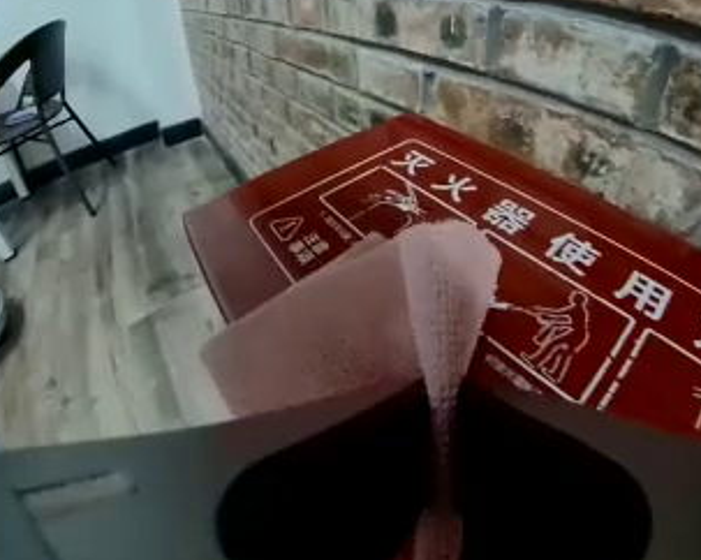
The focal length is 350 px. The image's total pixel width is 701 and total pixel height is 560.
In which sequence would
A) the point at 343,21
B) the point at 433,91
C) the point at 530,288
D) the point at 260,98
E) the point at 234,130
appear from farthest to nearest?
the point at 234,130
the point at 260,98
the point at 343,21
the point at 433,91
the point at 530,288

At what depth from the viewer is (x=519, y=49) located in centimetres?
17.5

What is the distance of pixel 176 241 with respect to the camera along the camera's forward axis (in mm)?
1089

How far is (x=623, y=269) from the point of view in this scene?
5.02 inches

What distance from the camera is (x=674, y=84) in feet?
0.353

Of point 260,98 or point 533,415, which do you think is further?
point 260,98

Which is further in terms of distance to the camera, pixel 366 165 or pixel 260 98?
pixel 260 98

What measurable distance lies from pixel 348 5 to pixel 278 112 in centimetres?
34.7

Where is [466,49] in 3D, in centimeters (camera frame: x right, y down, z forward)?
(7.8, -17.0, 21.2)

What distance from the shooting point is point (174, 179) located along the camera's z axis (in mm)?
1371

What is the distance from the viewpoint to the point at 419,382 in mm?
101

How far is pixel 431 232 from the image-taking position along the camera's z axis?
4.30 inches

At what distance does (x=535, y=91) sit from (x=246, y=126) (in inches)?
33.64

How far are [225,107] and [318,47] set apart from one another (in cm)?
78.3

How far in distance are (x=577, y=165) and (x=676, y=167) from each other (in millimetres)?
65

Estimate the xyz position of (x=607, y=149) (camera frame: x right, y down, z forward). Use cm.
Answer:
(15.1, -7.5, 16.0)

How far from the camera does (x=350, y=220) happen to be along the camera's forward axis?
0.187 metres

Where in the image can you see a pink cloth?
(378, 315)

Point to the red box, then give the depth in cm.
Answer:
[683, 352], 9.7 cm
